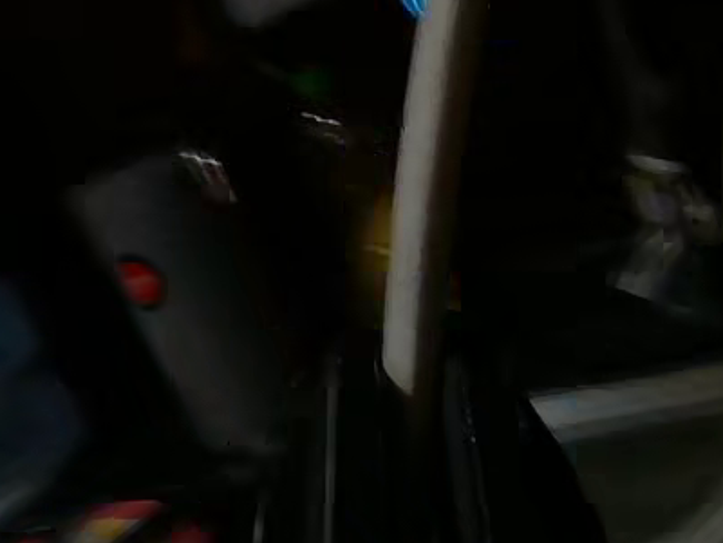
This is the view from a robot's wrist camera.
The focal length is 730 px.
> What's the camera's distance to point (685, 406)?
about 18 in
> How far does point (413, 113) lie from the point of view of this shot?
about 3 in
> What's the camera depth reading for point (411, 419)?
about 3 in
> distance from point (685, 406) to point (413, 113)?
about 17 in
> Which is nearer to us in this shot, point (302, 536) or point (235, 250)?
point (302, 536)
> Please report the distance between the lens and point (351, 136).
about 20 in
> I want to know how far point (409, 230) is from the camera.
about 3 in
